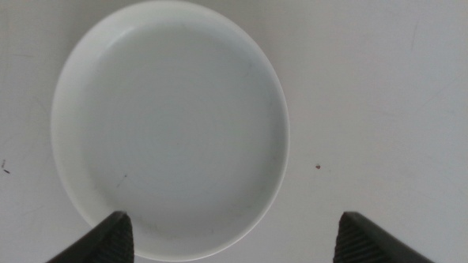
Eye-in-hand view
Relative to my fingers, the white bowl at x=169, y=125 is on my left.
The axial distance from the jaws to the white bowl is 17.0 cm.
